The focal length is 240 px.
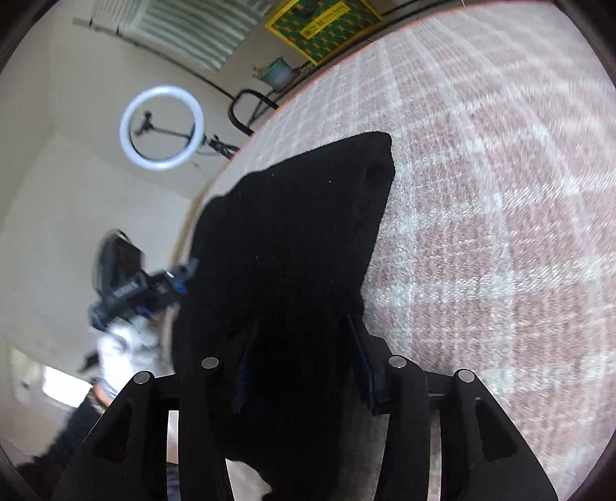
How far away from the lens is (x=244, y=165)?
1.324 ft

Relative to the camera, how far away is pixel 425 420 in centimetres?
4.6

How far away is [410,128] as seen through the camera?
137mm

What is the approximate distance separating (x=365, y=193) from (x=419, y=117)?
2.99 inches

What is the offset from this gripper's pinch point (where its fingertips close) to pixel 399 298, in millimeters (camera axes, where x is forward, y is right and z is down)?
(-24, 45, -16)

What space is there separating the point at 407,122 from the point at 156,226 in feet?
9.66

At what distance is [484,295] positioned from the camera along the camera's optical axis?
75mm

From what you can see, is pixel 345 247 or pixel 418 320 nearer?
pixel 418 320

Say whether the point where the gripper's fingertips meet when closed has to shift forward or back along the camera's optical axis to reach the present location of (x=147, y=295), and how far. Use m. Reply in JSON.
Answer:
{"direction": "forward", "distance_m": 0.124}

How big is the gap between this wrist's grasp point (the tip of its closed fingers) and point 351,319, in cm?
3.6

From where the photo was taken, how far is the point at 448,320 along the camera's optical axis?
0.273 ft

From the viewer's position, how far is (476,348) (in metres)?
0.07

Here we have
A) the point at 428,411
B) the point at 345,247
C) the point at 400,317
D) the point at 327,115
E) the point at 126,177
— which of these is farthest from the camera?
the point at 126,177

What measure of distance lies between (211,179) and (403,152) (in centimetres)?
246.3

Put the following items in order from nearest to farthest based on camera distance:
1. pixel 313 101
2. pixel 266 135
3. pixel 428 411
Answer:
pixel 428 411 < pixel 313 101 < pixel 266 135

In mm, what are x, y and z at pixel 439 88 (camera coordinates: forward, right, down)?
(126, 105, -129)

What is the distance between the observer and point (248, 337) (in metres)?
0.09

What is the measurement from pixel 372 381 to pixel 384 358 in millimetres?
12

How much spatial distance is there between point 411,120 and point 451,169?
6.1 cm

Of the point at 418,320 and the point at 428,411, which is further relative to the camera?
the point at 418,320

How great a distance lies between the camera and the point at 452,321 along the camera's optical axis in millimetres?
82

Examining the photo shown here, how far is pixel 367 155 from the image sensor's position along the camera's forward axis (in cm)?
14.4

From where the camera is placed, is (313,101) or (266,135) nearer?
(313,101)

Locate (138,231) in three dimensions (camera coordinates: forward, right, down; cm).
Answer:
(226.0, -192.7, -28.4)

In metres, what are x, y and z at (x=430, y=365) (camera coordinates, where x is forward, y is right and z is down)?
(0.081, 0.053, 0.046)

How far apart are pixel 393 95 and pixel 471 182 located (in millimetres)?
126

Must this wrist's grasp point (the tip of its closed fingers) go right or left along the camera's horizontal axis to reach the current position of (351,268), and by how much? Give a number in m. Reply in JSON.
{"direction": "right", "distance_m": 0.024}
